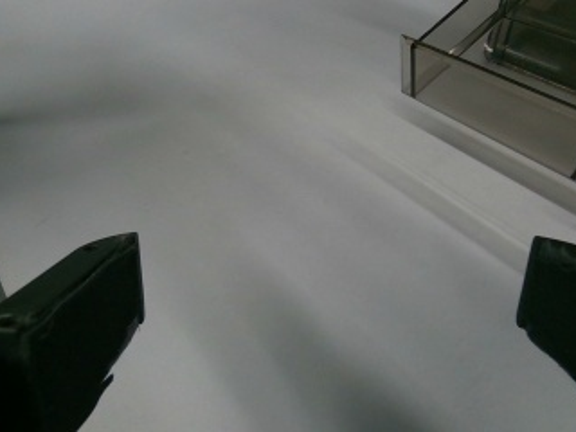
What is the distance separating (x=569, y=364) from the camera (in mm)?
71

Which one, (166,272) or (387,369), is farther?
(166,272)

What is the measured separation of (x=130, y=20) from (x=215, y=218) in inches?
9.64

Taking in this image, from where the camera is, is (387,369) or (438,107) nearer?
(387,369)

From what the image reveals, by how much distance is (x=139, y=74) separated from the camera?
28.9cm

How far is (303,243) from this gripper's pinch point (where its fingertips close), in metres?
0.069

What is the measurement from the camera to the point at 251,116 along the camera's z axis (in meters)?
0.238

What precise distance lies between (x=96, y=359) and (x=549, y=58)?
0.233 m

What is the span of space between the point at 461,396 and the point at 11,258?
0.228 m

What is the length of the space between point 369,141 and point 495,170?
0.062m

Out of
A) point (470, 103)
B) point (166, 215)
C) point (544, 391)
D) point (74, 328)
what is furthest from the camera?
point (166, 215)

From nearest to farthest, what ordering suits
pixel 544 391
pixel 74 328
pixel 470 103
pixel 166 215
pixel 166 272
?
pixel 74 328
pixel 544 391
pixel 470 103
pixel 166 272
pixel 166 215

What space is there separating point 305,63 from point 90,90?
0.530ft

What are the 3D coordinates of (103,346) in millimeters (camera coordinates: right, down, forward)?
(-35, 25, 74)

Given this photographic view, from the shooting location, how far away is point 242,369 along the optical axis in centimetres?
15.5

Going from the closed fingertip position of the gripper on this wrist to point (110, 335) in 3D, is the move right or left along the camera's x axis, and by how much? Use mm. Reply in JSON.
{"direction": "left", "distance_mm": 44}

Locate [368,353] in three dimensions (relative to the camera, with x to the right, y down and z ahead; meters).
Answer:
(0.031, 0.052, 0.149)

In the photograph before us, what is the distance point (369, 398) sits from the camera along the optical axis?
0.140m

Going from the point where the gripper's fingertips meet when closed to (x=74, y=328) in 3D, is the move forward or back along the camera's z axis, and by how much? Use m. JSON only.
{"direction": "back", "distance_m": 0.047}

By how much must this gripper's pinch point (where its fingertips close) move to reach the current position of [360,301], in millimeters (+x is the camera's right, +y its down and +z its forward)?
(21, 29, 48)

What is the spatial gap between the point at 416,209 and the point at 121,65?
0.252 meters

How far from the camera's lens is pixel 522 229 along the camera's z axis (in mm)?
163

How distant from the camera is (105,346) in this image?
0.075 m

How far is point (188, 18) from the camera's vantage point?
1.056 ft

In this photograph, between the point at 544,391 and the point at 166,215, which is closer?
the point at 544,391

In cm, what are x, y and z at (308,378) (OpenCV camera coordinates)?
(0.8, 6.2, 14.8)

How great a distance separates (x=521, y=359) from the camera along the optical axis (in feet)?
0.449
